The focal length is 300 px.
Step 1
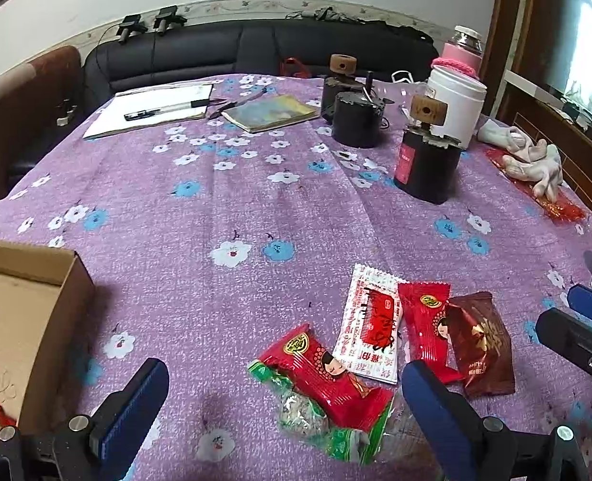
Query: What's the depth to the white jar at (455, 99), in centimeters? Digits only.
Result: 31.1
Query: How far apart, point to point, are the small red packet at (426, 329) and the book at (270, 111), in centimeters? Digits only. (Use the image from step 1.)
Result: 33.3
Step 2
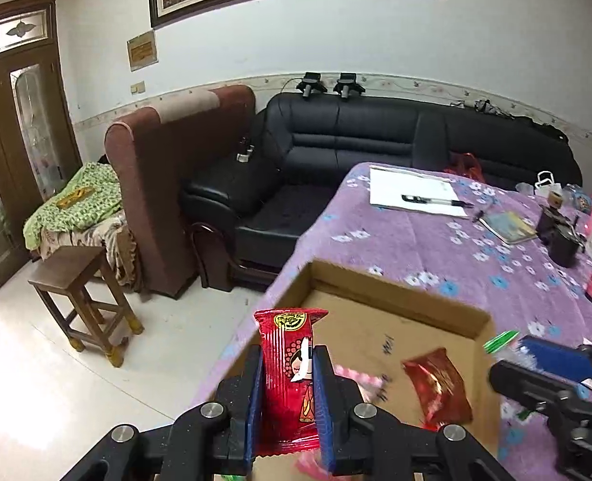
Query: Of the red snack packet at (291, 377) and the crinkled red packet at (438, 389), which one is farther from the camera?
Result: crinkled red packet
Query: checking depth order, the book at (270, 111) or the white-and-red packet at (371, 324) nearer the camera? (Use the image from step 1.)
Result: white-and-red packet
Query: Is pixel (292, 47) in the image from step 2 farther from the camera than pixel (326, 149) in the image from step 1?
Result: Yes.
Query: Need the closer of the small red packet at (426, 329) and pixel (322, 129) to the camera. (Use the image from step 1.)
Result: small red packet at (426, 329)
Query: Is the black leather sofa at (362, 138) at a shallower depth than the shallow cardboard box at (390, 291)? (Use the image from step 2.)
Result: No.
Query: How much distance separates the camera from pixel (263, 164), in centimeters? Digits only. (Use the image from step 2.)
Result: 147.6
